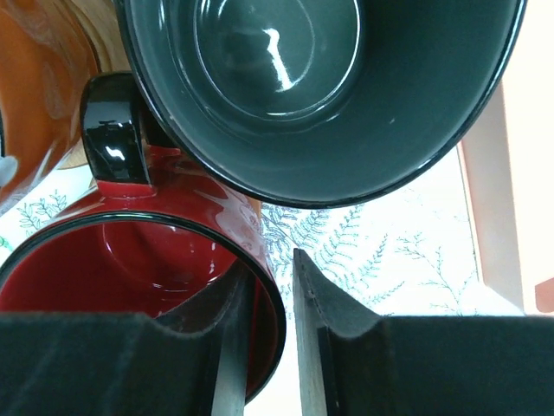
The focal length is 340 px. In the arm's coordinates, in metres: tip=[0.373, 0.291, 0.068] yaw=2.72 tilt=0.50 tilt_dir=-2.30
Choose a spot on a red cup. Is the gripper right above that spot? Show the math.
Red cup: pixel (171, 250)
Spot straight below the gripper: (274, 255)
Error right in the picture ≈ -0.047 m
Error up in the picture ≈ -0.007 m
Picture right, in the arm's axes = (cos(yaw), sin(yaw)) = (cos(2.72), sin(2.72)) = (-0.912, 0.409)
Picture up, in the arm's axes = (-sin(yaw), cos(yaw)) = (-0.409, -0.912)
Move = error right × picture right + error up × picture up = -0.047 × (-0.912, 0.409) + (-0.007) × (-0.409, -0.912) = (0.046, -0.013) m
Goal = tip + move = (0.373, 0.291) + (0.046, -0.013) = (0.419, 0.278) m
Length of the move = √(0.046² + (-0.013)²) = 0.048 m
Lined up (within 0.02 m)? 0.048 ≥ 0.02, so no
